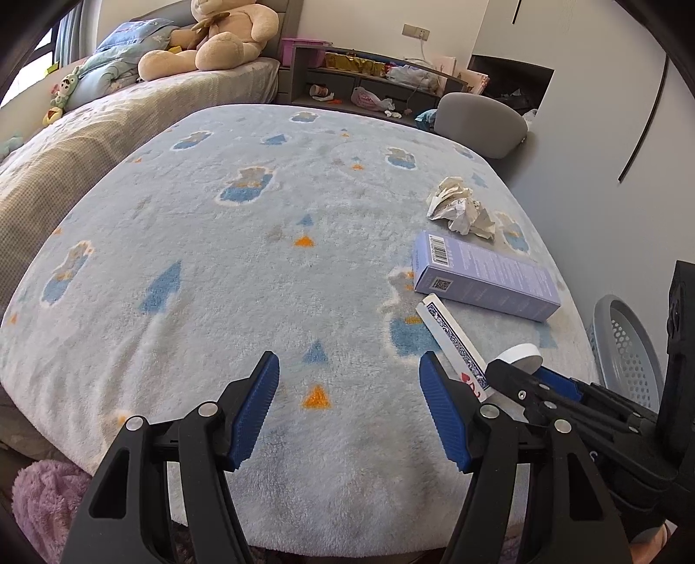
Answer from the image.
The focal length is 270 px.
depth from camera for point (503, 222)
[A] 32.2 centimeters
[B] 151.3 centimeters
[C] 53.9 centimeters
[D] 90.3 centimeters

A

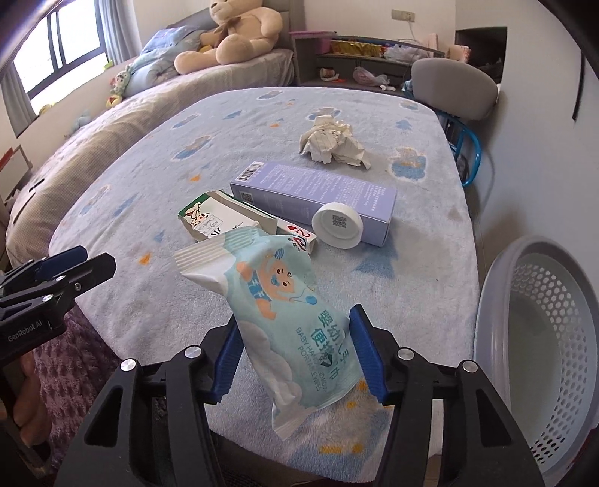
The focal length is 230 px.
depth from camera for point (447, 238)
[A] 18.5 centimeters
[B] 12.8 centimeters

A

